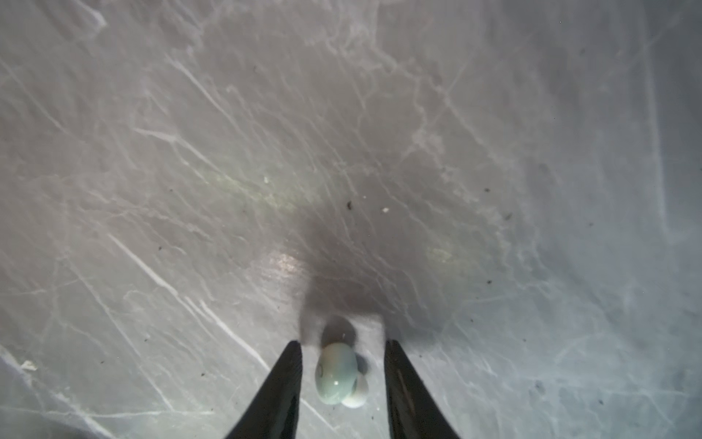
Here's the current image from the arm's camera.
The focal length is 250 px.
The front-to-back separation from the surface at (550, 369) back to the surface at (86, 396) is 24 millimetres.
